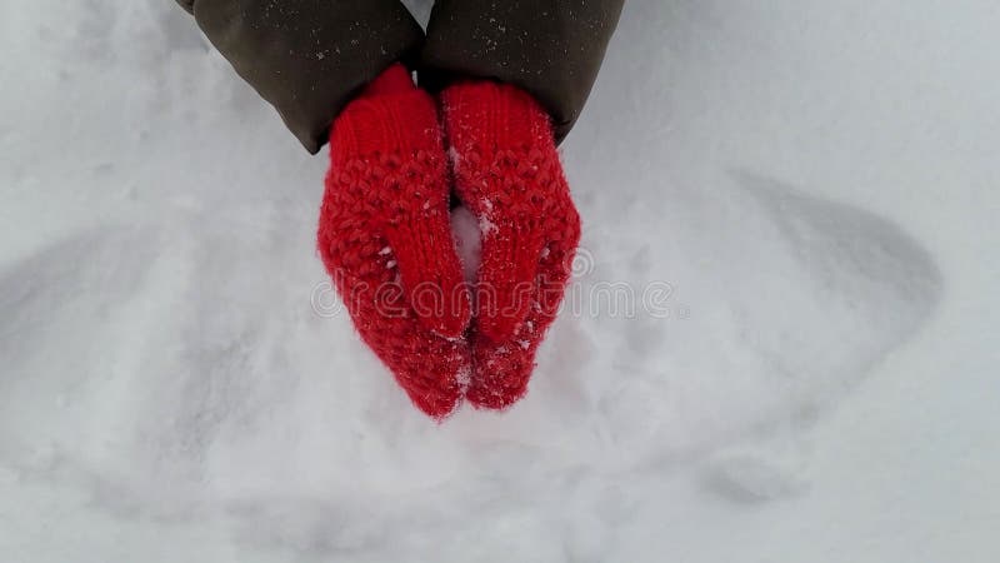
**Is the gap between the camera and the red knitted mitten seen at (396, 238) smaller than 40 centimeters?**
no

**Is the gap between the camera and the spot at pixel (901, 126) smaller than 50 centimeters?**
no

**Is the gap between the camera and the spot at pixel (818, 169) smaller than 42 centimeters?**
no

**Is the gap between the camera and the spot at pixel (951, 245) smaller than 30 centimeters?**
no

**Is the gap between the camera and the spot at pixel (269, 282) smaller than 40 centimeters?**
no

